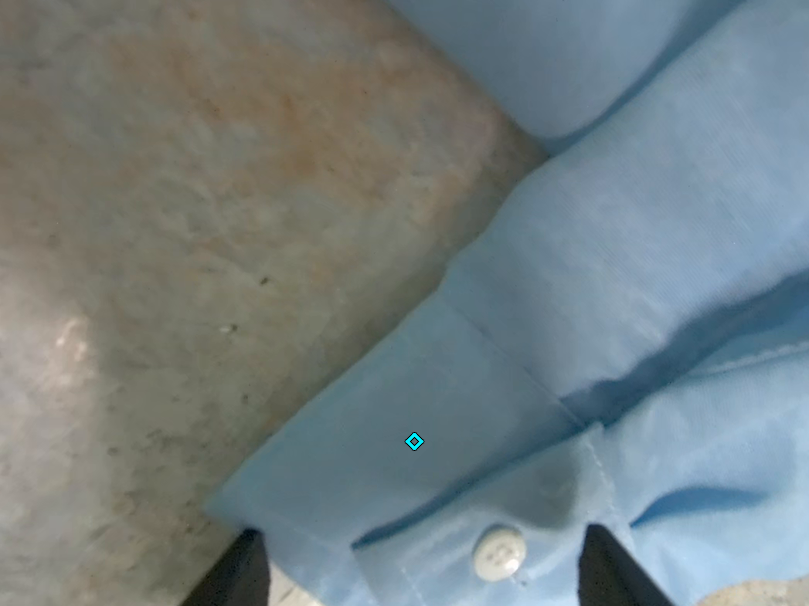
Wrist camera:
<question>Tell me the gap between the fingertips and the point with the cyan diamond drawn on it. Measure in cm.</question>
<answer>Straight-line range from the fingertips to the point with the cyan diamond drawn on it: 1.9 centimeters.</answer>
